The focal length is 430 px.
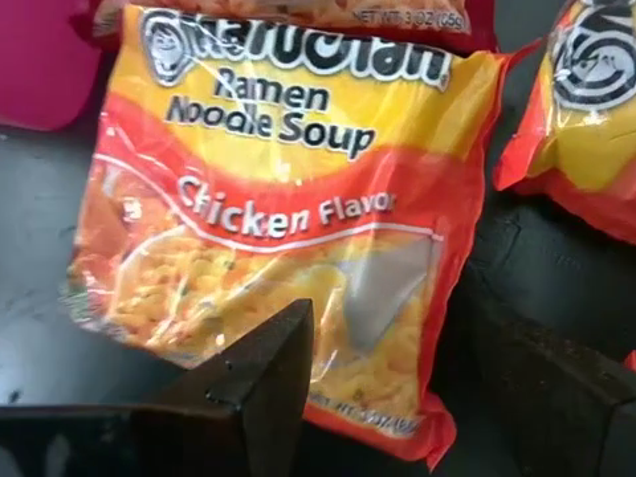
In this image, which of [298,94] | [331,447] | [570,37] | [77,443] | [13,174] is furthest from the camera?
[13,174]

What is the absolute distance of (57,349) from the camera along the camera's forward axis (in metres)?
0.185

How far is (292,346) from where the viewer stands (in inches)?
3.26

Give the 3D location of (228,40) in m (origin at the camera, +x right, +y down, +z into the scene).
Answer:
(-0.026, -0.058, 0.127)

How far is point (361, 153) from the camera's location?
113 millimetres

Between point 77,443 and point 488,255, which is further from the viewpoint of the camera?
point 488,255

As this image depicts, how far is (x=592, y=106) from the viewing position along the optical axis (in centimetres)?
9.3

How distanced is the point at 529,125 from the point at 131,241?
4.76 inches

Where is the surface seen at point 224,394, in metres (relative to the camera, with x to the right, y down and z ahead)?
(-0.013, 0.022, 0.062)

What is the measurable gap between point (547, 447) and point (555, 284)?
0.071 metres

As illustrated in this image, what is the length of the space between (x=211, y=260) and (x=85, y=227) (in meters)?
0.052

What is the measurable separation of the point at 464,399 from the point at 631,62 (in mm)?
103

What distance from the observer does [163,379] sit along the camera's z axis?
0.168 meters

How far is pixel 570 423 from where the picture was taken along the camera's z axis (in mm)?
63

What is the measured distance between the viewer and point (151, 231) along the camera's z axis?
13.7 centimetres

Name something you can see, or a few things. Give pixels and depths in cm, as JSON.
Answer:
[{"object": "orange chicken packet", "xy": [280, 225], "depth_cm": 12.0}]

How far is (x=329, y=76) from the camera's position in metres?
0.117

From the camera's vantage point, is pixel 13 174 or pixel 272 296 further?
pixel 13 174
